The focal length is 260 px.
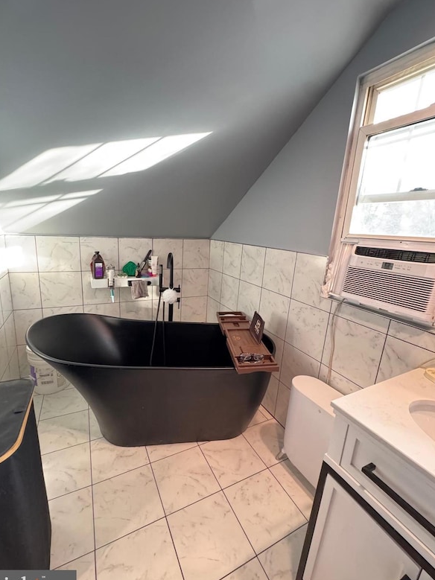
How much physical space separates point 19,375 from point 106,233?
150 cm

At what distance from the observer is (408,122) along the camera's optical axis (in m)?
1.19

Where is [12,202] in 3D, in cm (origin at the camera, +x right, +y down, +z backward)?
(-144, -61, -177)

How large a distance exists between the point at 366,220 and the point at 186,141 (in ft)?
3.68

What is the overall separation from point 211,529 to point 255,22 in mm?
2267

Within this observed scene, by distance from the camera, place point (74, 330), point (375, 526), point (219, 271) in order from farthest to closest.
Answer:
1. point (219, 271)
2. point (74, 330)
3. point (375, 526)

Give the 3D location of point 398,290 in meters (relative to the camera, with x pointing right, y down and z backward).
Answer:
(0.83, 0.00, -1.21)

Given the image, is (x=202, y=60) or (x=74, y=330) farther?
(x=74, y=330)

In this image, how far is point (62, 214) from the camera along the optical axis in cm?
201

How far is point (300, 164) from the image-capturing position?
1688mm

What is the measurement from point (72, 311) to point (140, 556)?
1912mm

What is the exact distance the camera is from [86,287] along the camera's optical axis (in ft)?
8.00

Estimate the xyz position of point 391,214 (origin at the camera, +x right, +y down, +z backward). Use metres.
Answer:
(0.86, -0.38, -1.31)

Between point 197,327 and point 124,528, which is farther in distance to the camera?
point 197,327

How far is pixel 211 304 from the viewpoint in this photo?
9.64 ft

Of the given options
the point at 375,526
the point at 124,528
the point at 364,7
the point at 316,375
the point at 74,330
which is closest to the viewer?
the point at 375,526

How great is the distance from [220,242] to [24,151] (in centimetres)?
170

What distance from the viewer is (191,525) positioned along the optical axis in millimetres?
1332

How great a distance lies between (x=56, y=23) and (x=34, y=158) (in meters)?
0.76

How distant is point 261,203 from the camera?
2.06 m

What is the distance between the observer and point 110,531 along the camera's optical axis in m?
1.28

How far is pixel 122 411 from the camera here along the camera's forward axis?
161 centimetres
